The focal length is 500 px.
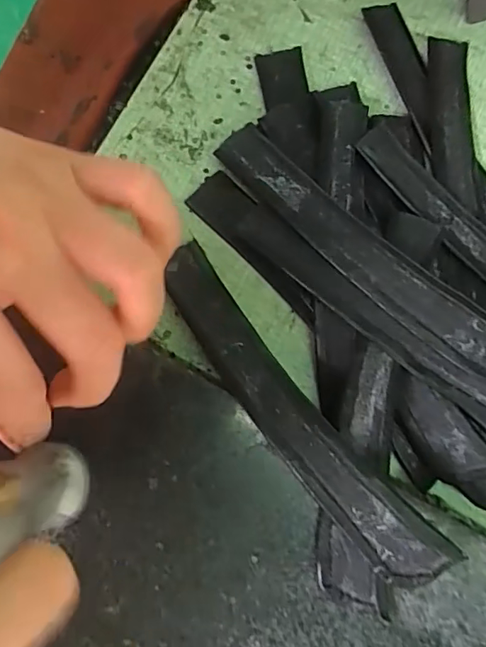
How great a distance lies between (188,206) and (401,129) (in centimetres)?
10.8

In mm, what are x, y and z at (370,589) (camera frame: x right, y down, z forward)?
(47, 99, 203)

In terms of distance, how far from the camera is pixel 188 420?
0.670 feet

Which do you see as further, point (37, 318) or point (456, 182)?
point (456, 182)

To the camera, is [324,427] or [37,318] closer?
[37,318]

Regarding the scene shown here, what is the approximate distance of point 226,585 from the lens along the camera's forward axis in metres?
0.202

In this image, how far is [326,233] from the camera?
0.212 metres

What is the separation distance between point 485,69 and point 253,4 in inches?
4.76

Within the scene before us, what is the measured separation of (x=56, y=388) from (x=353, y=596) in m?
0.136

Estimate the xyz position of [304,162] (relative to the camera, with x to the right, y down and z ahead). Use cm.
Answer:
(2.7, -7.3, 22.2)

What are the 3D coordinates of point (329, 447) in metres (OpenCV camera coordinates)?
(0.033, 0.048, 0.204)

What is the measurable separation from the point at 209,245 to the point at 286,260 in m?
0.040

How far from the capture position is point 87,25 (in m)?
0.246

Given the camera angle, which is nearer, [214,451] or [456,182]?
[214,451]

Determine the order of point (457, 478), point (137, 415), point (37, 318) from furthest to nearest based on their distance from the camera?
point (457, 478) → point (137, 415) → point (37, 318)

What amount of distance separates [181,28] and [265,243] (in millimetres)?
121

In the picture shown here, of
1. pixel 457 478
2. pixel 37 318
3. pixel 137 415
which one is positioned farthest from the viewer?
pixel 457 478

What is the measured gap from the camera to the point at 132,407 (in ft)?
0.661

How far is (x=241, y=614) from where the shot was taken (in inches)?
7.98

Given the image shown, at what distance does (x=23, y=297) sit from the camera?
0.468ft

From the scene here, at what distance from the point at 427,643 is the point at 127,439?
137 millimetres

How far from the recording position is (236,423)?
0.205m

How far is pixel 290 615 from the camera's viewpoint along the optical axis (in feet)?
0.670
